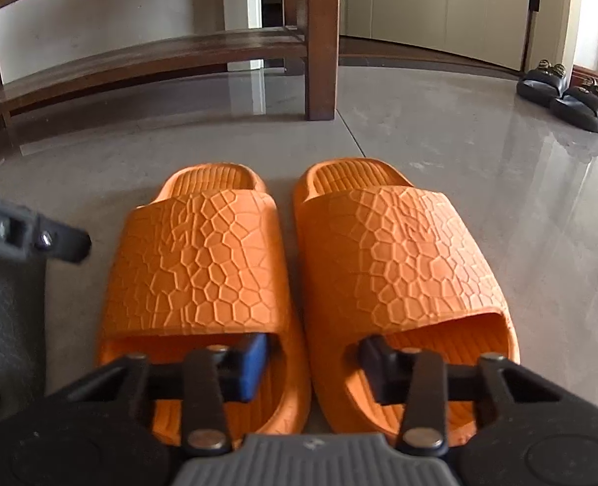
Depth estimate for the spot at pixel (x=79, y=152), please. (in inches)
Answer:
17.2 inches, roughly.
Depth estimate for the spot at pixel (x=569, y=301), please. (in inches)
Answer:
8.2 inches, roughly.
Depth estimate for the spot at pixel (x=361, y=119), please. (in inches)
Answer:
18.9 inches, roughly.
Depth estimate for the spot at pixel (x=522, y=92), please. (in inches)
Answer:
25.6 inches, roughly.
